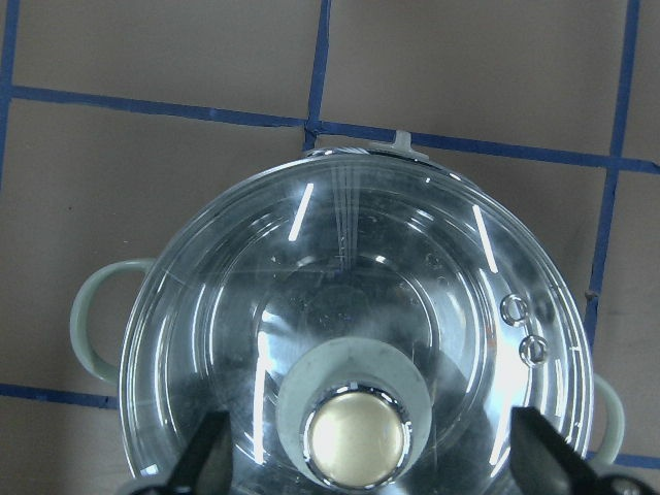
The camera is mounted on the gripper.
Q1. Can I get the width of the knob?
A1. Around 1.5 in

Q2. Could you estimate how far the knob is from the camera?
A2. Around 7.4 in

